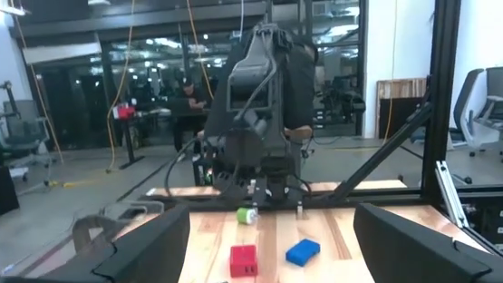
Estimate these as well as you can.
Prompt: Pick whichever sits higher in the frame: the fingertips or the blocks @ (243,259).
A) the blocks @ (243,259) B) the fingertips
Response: B) the fingertips

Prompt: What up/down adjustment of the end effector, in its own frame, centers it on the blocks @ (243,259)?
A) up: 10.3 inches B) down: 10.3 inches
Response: B) down: 10.3 inches

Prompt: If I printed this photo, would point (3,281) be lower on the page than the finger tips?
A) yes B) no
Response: A) yes

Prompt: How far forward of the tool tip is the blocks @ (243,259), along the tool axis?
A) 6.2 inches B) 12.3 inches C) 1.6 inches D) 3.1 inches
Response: B) 12.3 inches

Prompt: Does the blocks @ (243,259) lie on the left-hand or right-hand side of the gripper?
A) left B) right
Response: A) left

